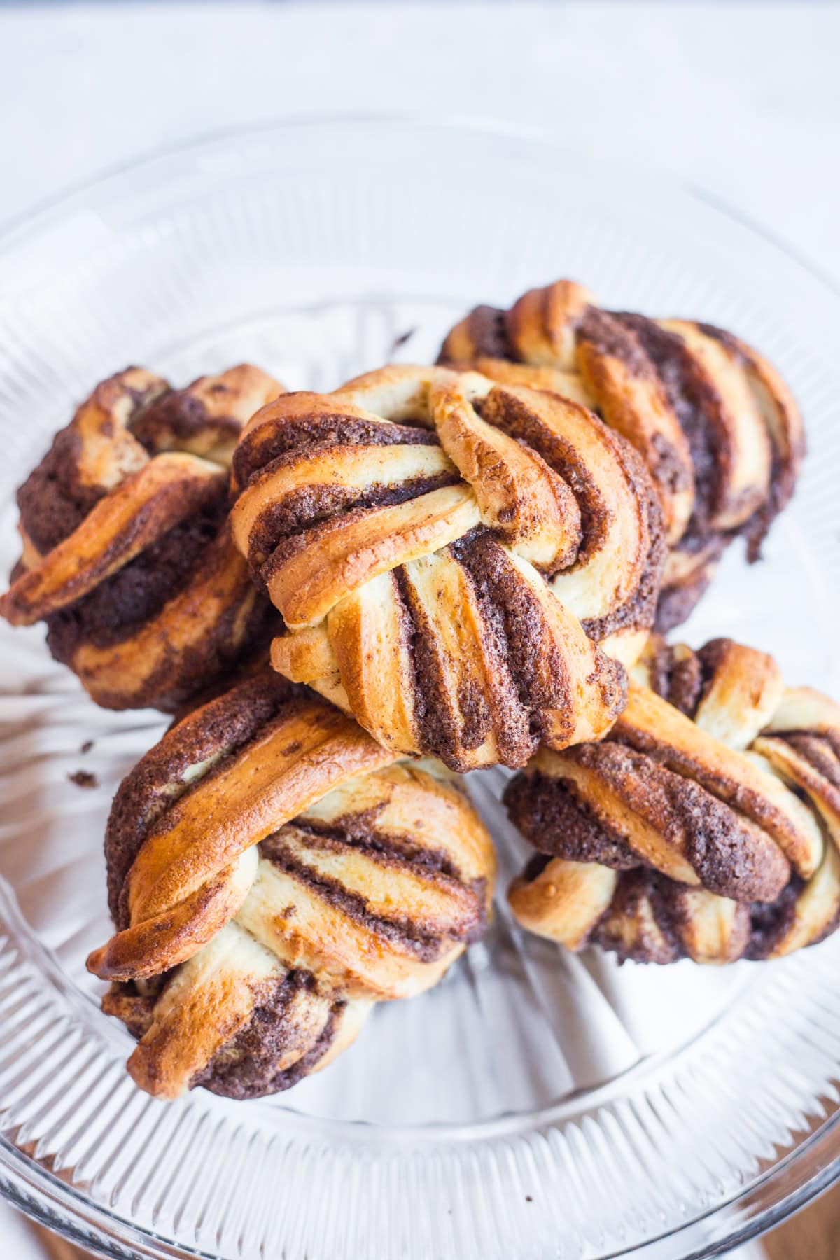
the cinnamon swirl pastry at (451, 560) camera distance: 330 millimeters
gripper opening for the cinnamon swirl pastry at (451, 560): 90 millimeters
